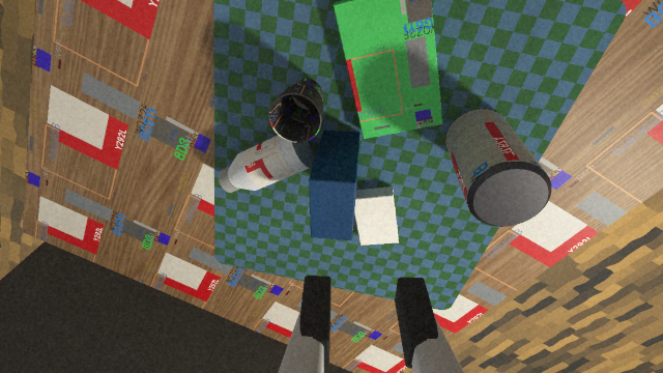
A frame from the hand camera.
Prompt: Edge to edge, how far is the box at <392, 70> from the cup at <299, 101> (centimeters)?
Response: 3.1

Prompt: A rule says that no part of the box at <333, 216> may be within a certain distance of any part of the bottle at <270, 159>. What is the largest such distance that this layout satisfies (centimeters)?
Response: 0.9

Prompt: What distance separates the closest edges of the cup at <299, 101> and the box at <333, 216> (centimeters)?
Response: 2.1

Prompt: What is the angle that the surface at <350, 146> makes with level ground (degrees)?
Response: 90

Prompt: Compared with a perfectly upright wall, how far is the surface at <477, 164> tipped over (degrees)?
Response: 0

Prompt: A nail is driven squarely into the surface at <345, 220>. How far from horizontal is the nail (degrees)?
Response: 90

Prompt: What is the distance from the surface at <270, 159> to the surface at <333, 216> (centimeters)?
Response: 10.0

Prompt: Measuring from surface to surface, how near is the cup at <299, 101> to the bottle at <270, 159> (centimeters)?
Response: 1.6

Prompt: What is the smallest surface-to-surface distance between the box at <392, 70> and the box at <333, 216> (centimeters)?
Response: 0.4

